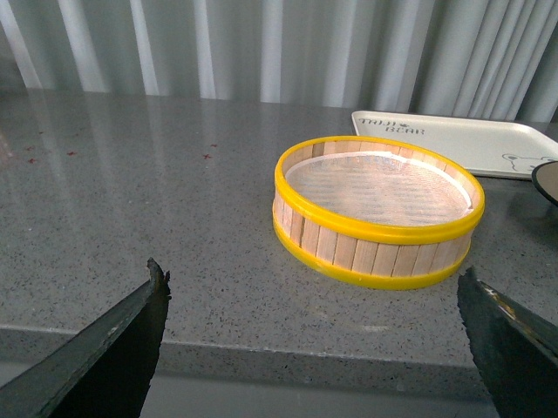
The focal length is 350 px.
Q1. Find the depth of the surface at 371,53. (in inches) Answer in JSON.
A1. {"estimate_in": 29.8}

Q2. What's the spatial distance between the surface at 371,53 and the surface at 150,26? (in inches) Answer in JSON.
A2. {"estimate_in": 18.9}

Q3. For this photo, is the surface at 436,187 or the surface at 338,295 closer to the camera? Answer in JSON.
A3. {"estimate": "surface at 338,295"}

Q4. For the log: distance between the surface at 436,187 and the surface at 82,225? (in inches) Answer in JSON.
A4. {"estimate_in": 16.1}

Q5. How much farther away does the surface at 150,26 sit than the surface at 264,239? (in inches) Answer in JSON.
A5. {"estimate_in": 14.3}

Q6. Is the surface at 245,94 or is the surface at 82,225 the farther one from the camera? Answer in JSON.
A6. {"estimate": "surface at 245,94"}

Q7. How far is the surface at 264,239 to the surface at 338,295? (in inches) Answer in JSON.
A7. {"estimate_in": 4.1}

